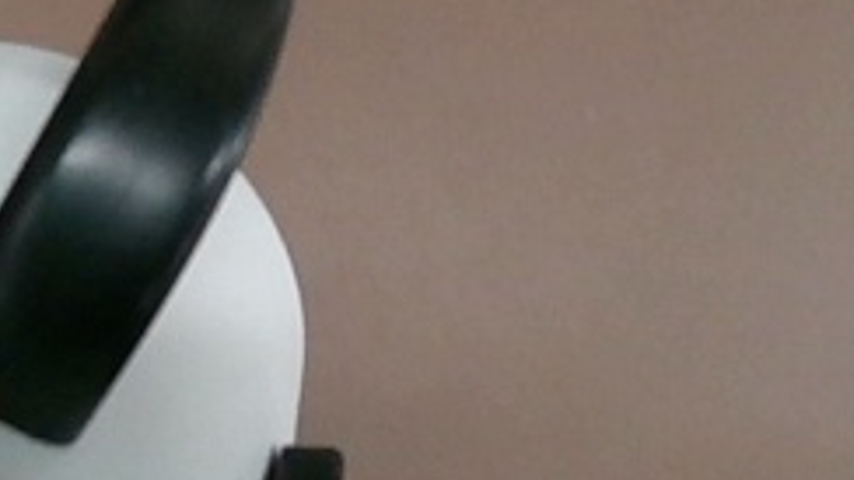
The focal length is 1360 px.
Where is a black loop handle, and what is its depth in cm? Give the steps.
Position in the image: (120, 169)
Edge pixels: (43, 132), (207, 225)
Size in the image = √((207 - 43)² + (225 - 132)²) = 189 px
True size ≈ 1.4 cm
Distance = focal length · true size / size in the image = 1360 · 1.4 / 189 = 10.1 cm
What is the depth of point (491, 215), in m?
0.60
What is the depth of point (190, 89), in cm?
10.1
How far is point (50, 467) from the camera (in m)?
0.11
